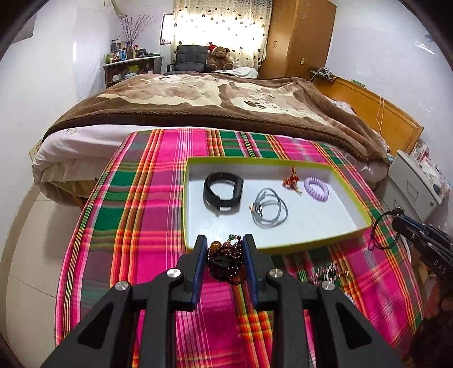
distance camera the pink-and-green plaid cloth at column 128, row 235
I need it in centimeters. 18.0cm
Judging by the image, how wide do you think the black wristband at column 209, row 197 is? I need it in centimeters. 5.0cm
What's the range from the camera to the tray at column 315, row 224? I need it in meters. 0.230m
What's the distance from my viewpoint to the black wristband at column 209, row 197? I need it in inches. 8.8in
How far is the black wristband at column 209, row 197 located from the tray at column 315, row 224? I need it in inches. 6.2in
